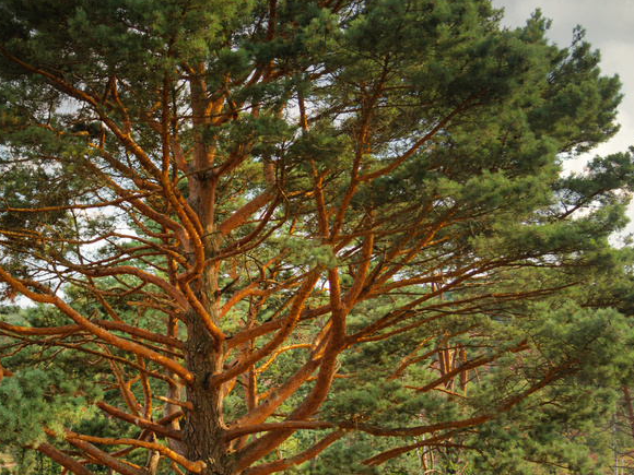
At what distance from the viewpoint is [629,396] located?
88.6ft

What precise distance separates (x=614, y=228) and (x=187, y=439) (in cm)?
561

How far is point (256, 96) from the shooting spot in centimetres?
782

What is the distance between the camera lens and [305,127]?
8629 mm

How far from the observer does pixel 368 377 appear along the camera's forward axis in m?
11.2

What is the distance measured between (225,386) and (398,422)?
2227mm

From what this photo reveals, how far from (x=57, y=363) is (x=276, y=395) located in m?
2.96

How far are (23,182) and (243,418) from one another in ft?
14.4

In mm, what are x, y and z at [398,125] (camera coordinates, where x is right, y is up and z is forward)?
(821, 1266, 8285)

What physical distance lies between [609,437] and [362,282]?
1371 inches

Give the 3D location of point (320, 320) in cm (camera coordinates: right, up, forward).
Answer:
(-4, -141, 1290)

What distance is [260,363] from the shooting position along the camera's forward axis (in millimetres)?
8688

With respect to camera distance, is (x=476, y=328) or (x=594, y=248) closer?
(x=594, y=248)

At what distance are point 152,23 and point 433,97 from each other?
294cm

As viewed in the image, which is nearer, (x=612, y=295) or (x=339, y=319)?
(x=339, y=319)

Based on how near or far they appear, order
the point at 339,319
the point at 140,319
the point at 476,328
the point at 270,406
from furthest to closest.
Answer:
the point at 140,319
the point at 476,328
the point at 270,406
the point at 339,319

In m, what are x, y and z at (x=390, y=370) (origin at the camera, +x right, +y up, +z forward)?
(1.00, -2.01, 11.70)

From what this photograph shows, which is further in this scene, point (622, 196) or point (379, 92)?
point (622, 196)

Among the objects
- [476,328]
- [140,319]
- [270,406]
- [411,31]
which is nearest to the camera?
[411,31]

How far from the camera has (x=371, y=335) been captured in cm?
888

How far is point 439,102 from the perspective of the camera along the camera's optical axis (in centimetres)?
770

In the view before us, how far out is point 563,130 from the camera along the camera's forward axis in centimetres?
911

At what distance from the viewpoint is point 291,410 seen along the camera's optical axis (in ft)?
39.5
